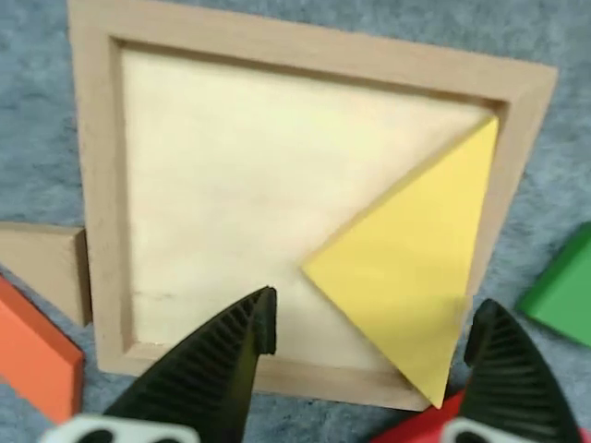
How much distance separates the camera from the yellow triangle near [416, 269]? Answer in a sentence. The distance between the lens and the yellow triangle near [416, 269] is 0.126 m.
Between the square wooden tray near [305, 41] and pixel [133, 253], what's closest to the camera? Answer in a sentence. In this photo, of the square wooden tray near [305, 41] and pixel [133, 253], the one closer to the camera is the square wooden tray near [305, 41].
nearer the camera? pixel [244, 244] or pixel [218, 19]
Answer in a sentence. Looking at pixel [244, 244] and pixel [218, 19], what sits nearer the lens is pixel [218, 19].
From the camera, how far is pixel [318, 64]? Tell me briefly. The camera is separated from pixel [318, 64] by 0.105 m.
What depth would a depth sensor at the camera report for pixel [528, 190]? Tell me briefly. Pixel [528, 190] sits 0.127 m from the camera.
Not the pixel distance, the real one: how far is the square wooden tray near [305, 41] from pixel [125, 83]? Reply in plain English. Straight-line distance, the square wooden tray near [305, 41] to pixel [125, 83]: 0.050 m.
